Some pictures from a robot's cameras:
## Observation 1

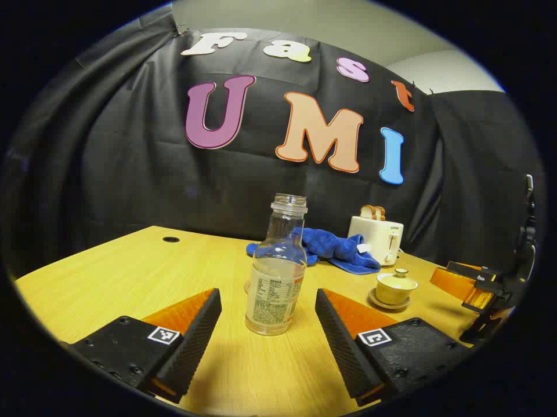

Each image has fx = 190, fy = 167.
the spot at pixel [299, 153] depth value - 61 cm
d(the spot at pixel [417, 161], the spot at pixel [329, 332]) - 103 cm
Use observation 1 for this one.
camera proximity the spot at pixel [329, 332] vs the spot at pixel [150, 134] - The spot at pixel [329, 332]
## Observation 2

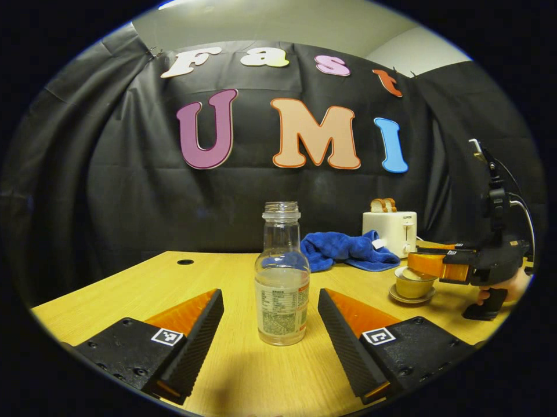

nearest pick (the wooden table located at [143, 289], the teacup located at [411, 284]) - The teacup
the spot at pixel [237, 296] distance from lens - 30 cm
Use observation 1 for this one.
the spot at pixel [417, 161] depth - 75 cm
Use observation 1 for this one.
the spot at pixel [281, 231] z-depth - 18 cm
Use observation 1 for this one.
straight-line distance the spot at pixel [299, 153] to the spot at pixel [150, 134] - 54 cm
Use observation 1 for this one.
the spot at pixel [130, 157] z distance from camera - 49 cm
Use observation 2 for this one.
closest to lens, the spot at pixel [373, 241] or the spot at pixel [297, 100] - The spot at pixel [373, 241]
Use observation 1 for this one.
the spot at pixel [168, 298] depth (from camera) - 21 cm
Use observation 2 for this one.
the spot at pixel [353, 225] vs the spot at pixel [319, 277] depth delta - 27 cm
